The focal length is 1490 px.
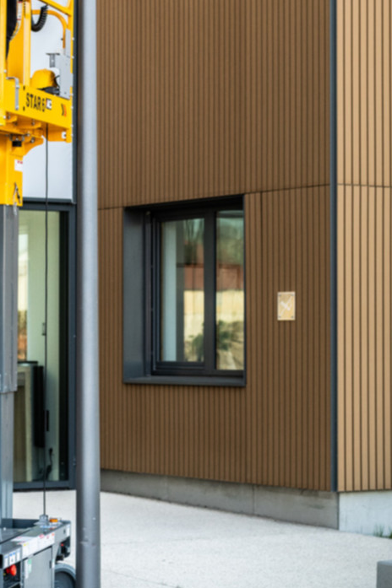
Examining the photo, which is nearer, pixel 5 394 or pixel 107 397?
pixel 5 394

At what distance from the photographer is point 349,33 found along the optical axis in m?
12.2

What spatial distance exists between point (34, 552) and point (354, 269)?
5.03m

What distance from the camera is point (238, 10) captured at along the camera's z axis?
1328 centimetres

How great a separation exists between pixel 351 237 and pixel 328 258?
25 centimetres

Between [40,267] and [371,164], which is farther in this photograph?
[40,267]

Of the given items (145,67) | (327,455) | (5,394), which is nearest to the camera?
(5,394)

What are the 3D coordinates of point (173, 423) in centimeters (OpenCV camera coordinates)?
(-21, 119, 1392)

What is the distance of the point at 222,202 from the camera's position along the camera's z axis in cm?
1374

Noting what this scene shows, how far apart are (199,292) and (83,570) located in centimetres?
656

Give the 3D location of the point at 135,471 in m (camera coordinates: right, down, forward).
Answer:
(-0.58, 1.70, 14.41)

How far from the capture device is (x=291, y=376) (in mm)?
12501

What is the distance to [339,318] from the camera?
475 inches

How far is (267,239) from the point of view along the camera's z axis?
1285cm

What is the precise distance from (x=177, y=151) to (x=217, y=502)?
3.27 metres

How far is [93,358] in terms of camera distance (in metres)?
7.84

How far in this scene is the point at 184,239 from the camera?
1437cm

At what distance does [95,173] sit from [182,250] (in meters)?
6.51

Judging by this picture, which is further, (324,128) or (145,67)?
(145,67)

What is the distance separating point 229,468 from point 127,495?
167cm

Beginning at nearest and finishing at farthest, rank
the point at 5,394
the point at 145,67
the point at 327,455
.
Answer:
the point at 5,394
the point at 327,455
the point at 145,67

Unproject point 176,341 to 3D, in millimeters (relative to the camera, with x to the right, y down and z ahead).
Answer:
(-193, 454, 14442)

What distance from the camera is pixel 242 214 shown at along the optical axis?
13584 millimetres
